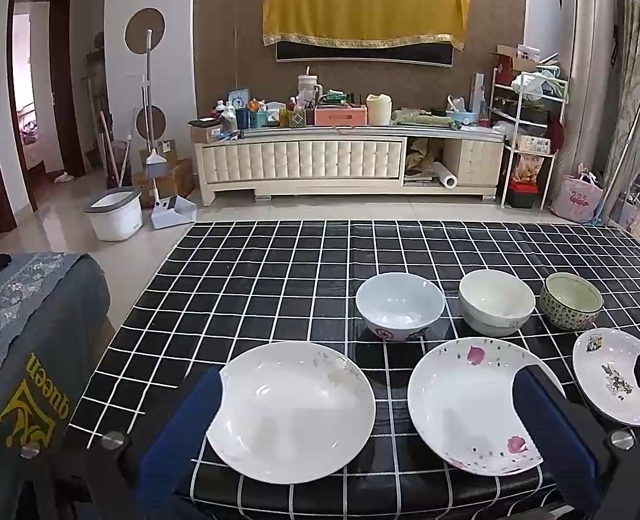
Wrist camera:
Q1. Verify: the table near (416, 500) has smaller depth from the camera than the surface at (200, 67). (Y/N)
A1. Y

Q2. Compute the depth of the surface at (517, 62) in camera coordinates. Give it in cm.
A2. 150 cm

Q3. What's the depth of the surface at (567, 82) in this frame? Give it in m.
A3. 1.40 m

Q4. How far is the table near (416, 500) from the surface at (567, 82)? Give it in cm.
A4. 215 cm

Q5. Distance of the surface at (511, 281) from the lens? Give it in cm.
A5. 45 cm

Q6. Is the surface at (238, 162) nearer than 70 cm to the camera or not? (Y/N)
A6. N

